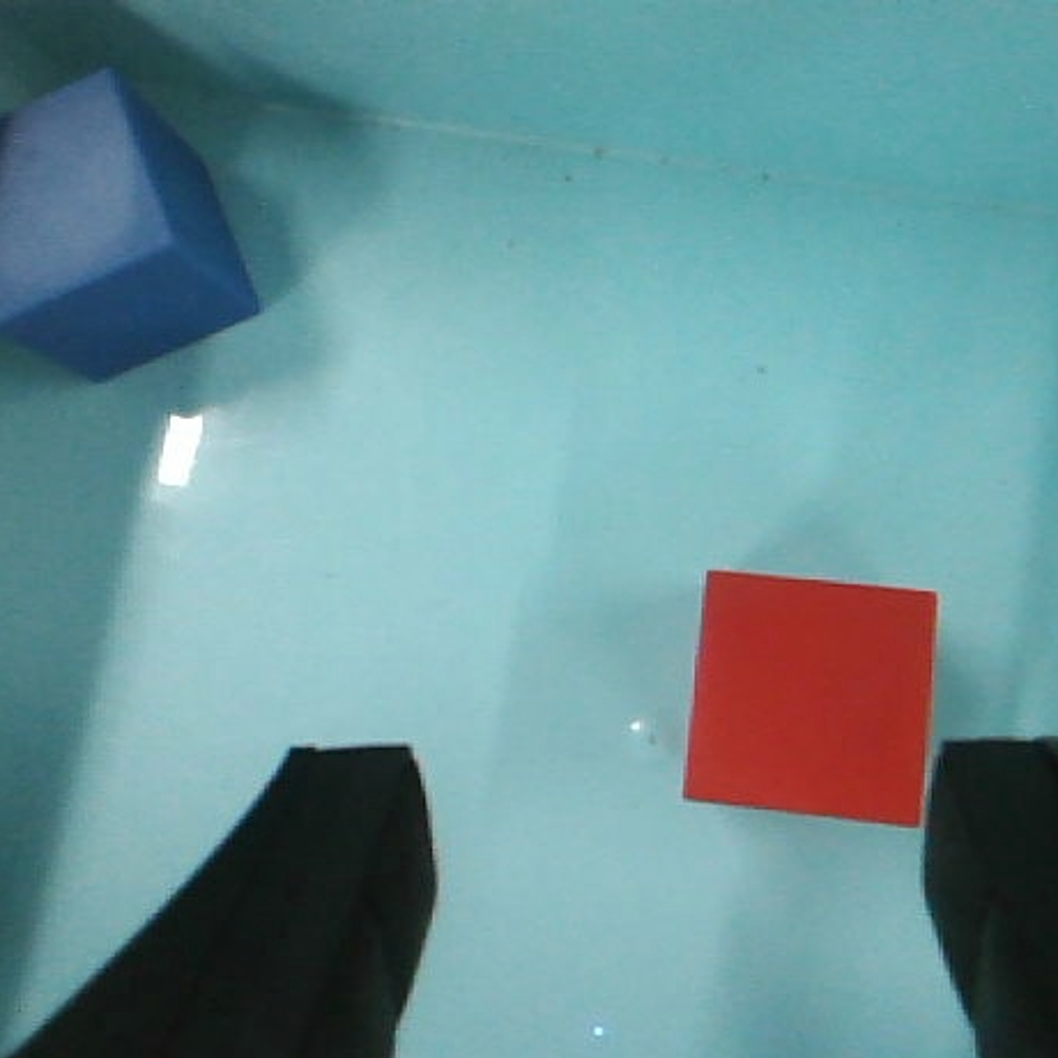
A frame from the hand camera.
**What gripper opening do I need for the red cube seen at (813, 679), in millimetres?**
35 mm

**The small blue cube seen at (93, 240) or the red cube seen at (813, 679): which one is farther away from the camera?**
the small blue cube

